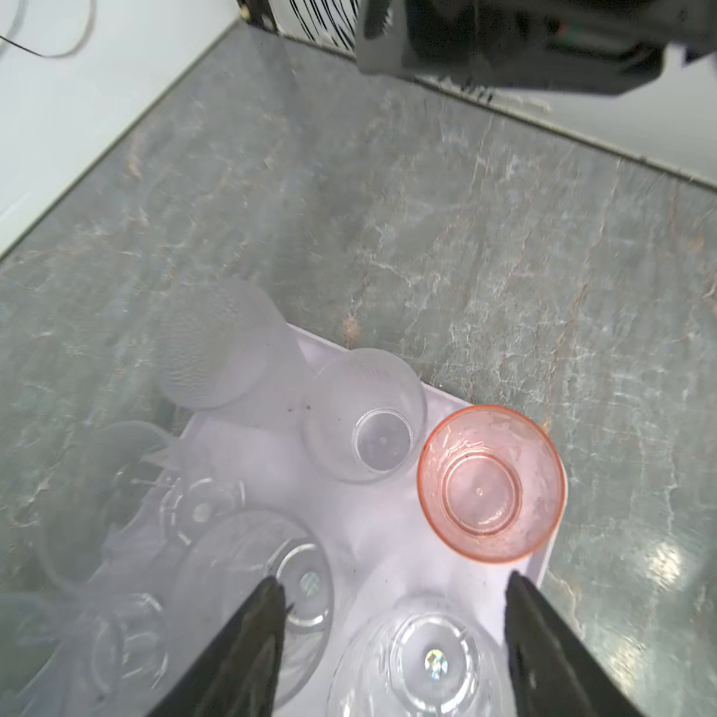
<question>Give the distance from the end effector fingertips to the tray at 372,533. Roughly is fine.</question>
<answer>19 cm.</answer>
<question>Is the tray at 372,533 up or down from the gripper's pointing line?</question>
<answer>Down.</answer>
